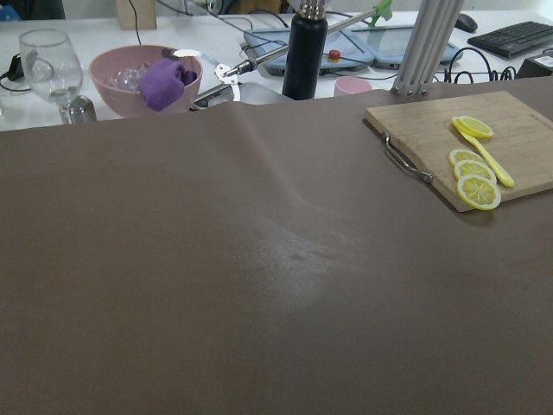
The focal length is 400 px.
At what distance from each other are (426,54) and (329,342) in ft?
1.77

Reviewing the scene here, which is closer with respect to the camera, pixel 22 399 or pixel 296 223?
pixel 22 399

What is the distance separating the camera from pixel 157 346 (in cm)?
35.1

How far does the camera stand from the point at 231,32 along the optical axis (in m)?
1.12

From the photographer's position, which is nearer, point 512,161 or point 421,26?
point 512,161

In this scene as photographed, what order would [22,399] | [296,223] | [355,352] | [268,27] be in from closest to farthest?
[22,399] < [355,352] < [296,223] < [268,27]

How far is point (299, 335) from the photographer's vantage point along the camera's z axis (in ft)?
1.23

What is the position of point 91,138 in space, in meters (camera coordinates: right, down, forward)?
(-0.251, -0.096, 0.543)

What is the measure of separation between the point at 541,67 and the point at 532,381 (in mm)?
971

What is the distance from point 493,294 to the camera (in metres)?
0.44

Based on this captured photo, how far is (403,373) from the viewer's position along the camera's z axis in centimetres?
35.9

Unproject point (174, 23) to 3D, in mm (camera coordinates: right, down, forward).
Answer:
(-288, -521, 1125)

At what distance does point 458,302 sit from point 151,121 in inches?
18.43

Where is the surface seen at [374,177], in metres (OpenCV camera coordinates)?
(0.135, -0.045, 0.557)

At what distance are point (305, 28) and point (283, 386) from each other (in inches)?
24.90

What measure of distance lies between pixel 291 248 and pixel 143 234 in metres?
0.16

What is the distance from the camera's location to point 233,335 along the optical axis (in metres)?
0.37

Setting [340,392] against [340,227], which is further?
[340,227]

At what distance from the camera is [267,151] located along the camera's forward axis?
56.9 centimetres

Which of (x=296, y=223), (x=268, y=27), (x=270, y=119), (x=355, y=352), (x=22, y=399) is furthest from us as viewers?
(x=268, y=27)

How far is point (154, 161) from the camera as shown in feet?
1.72

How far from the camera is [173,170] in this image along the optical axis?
51.7 centimetres

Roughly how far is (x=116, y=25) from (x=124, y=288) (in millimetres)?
937
